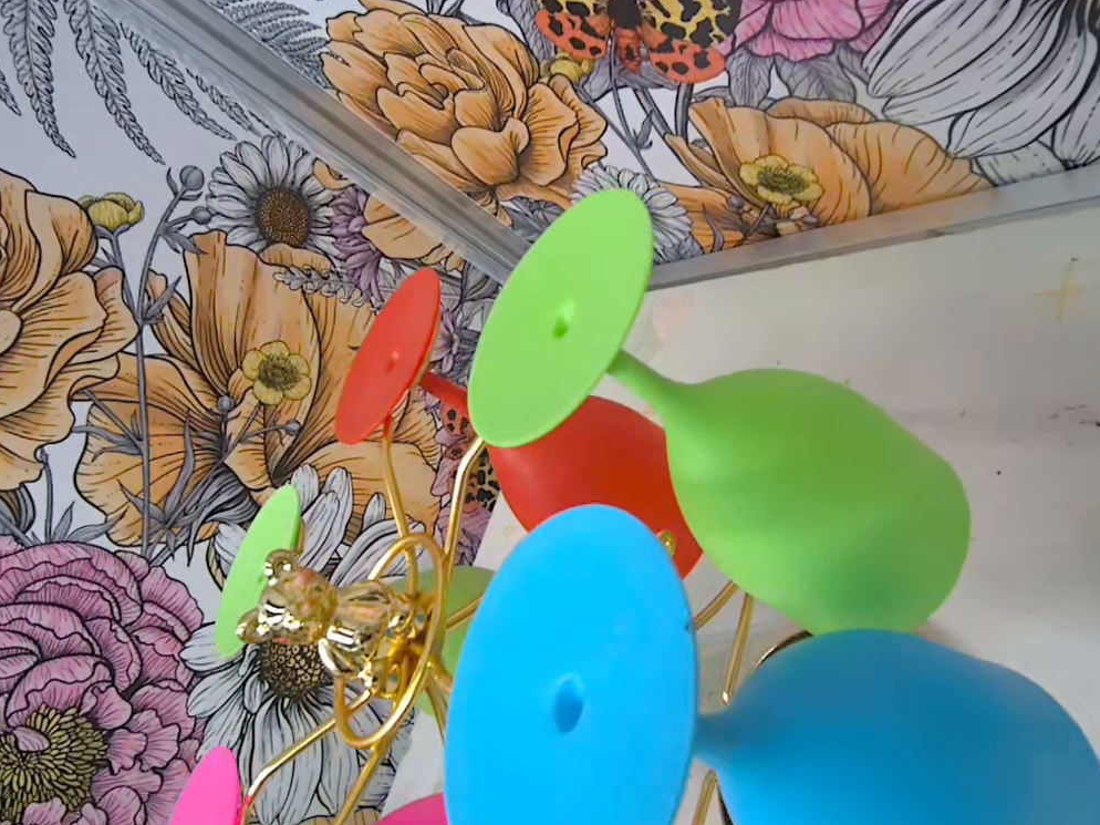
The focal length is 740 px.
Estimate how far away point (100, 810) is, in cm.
66.4
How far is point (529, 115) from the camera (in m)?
0.633
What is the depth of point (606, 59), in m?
0.535
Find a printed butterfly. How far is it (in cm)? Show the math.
Pixel: (668, 31)
Edges: (537, 1), (728, 38)
Size in pixels = sqrt((728 - 537)**2 + (38 - 1)**2) = 195 px
Actual size ~ 13.3 cm
Depth = focal length * actual size / size in pixels = 740 * 13.3 / 195 = 50.5 cm
